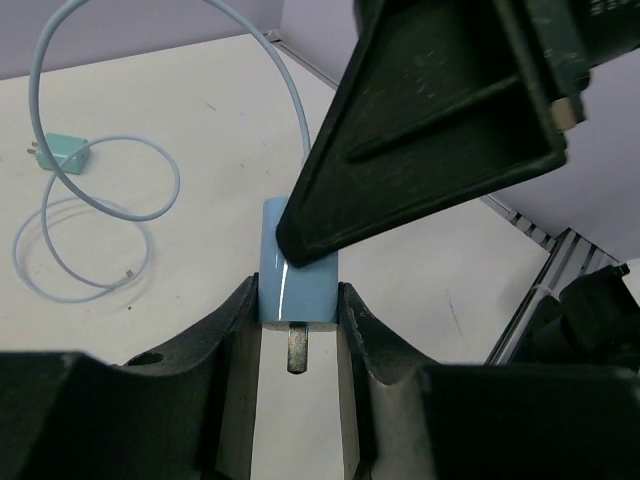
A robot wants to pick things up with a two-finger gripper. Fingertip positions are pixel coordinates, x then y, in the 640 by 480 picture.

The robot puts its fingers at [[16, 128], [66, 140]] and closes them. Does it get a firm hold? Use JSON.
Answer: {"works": true}

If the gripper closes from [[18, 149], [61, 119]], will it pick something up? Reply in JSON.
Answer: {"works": true}

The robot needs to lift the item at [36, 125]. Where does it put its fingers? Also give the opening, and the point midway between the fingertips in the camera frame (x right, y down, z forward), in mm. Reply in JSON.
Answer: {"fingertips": [[4, 137], [69, 110]], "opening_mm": 52, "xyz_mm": [-214, -91, 296]}

